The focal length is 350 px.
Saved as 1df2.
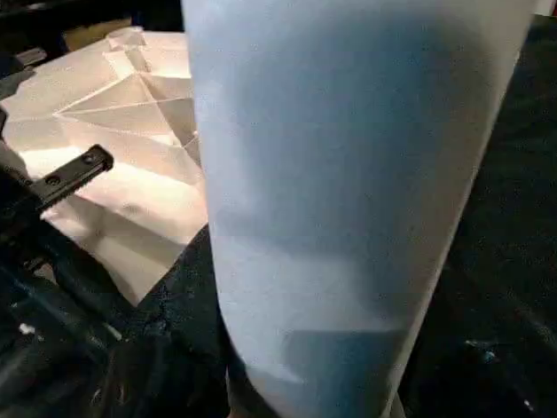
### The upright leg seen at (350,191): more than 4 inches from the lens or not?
no

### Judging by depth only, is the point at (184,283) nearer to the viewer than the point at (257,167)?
no

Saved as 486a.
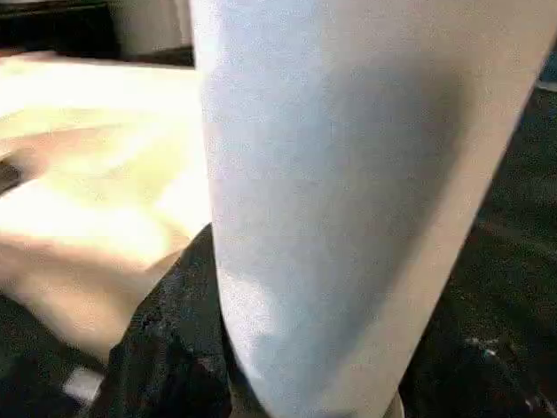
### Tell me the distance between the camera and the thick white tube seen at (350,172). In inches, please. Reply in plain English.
Roughly 1.8 inches from the viewpoint.

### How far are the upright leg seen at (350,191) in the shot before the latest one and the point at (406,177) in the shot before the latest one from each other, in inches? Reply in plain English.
roughly 0.3 inches

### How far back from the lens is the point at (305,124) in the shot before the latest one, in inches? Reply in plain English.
Approximately 1.8 inches.

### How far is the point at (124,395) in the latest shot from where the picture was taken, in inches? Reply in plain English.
Maybe 2.1 inches.

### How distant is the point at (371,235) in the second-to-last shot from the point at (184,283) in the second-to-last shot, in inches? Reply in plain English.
Approximately 1.7 inches.

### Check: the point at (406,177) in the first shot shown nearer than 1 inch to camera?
no

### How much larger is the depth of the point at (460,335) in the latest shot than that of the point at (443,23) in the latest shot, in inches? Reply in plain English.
It's 1.2 inches deeper.

